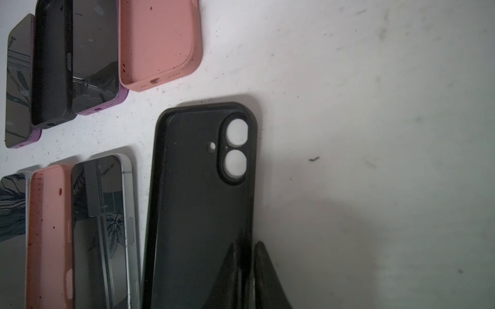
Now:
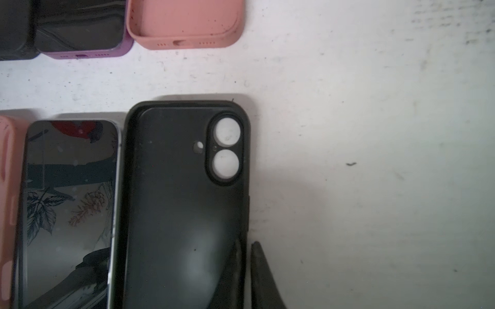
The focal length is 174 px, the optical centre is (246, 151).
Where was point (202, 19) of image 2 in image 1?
[170, 55]
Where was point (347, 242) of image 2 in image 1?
[320, 241]
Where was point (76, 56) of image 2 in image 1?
[95, 110]
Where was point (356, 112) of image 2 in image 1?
[313, 104]
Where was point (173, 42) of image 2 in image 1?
[151, 82]
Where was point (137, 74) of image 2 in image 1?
[133, 113]
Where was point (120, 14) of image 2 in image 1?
[116, 71]
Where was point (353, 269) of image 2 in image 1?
[330, 271]
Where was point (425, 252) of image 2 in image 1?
[414, 249]
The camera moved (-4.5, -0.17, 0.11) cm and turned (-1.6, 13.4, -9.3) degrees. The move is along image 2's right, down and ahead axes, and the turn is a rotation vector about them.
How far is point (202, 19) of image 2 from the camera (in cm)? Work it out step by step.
Same point in image 1: (170, 55)
Lens distortion: small, but non-square pixels can throw off triangulation
Estimated depth ≈ 11.2 cm
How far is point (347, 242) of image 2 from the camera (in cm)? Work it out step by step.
Same point in image 1: (320, 241)
Lens distortion: small, but non-square pixels can throw off triangulation
Estimated depth ≈ 9.3 cm
